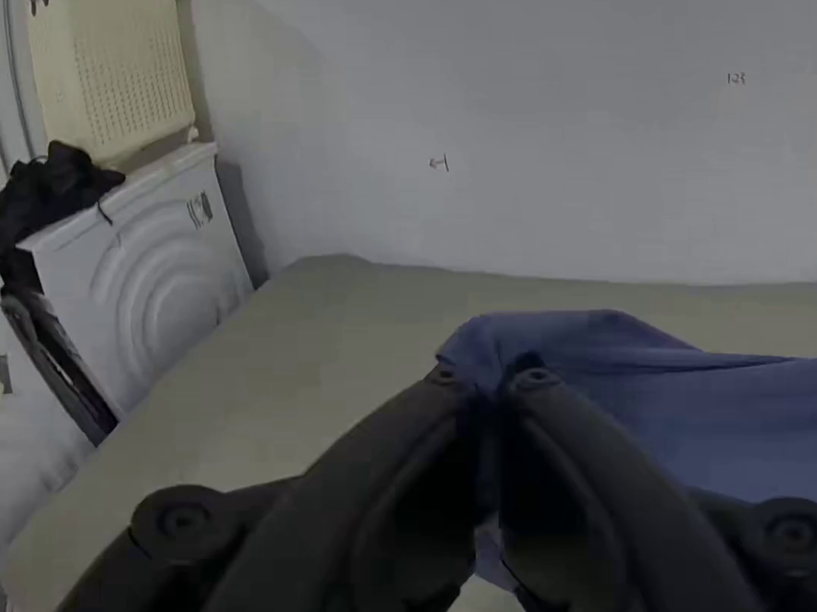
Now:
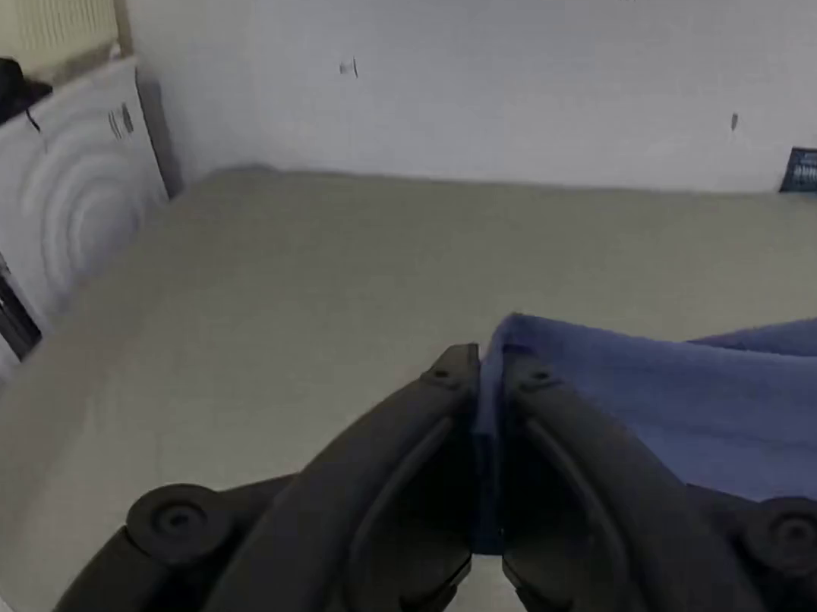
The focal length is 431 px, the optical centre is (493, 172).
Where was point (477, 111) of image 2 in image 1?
[577, 207]
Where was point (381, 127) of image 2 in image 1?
[475, 223]
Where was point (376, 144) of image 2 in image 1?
[470, 240]
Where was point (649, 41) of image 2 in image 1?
[760, 126]
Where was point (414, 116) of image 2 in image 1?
[510, 213]
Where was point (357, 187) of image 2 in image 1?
[449, 287]
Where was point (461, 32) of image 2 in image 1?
[559, 125]
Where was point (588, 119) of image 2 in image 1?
[696, 213]
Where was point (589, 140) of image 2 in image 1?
[696, 235]
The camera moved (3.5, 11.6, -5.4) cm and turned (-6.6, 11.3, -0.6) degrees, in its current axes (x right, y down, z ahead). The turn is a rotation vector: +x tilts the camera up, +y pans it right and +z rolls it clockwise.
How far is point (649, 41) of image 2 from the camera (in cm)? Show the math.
In image 1: (760, 126)
Lens distortion: too large to triangulate
Estimated depth ≈ 92.3 cm
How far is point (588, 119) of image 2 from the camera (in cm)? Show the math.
In image 1: (696, 213)
Lens distortion: too large to triangulate
Estimated depth ≈ 101.8 cm
